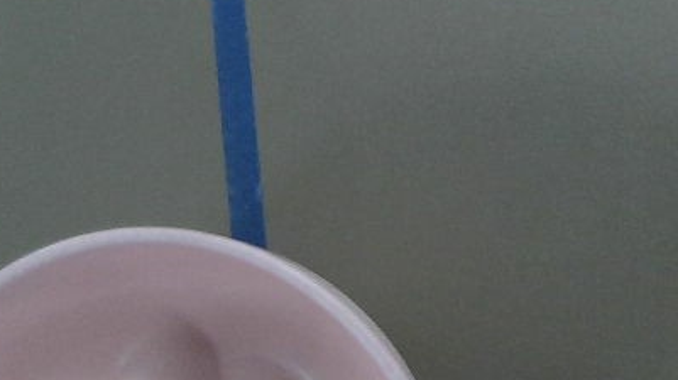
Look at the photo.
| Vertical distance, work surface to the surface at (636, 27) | 0 millimetres |
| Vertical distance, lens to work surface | 212 millimetres |
